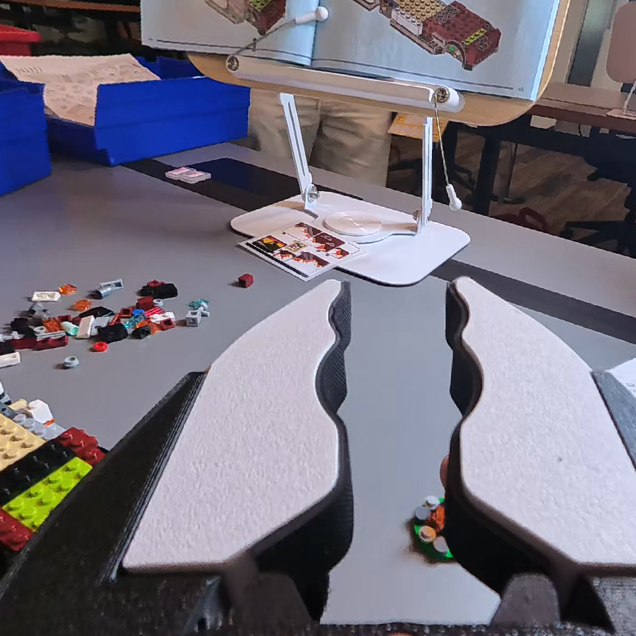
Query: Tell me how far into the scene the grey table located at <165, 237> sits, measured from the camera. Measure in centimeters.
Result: 52.5 centimeters.
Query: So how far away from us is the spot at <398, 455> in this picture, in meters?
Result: 0.275 meters.
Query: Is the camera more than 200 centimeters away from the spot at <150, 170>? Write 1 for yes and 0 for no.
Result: 0
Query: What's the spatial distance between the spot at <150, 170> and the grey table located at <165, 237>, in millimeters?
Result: 225 millimeters.
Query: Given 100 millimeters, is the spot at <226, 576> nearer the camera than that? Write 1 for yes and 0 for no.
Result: 1
